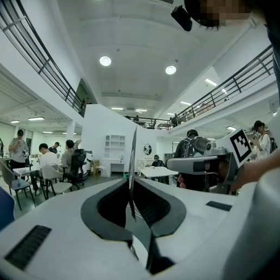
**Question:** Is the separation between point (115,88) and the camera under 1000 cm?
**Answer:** Yes

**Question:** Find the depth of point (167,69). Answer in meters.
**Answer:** Looks like 3.822 m.

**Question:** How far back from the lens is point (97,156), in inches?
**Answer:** 161.2 in from the camera.

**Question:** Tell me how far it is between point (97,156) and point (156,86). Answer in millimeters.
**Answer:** Looks like 7107 mm.

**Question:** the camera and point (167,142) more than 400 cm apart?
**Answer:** Yes

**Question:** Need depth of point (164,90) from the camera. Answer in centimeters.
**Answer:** 689.3 cm or so.

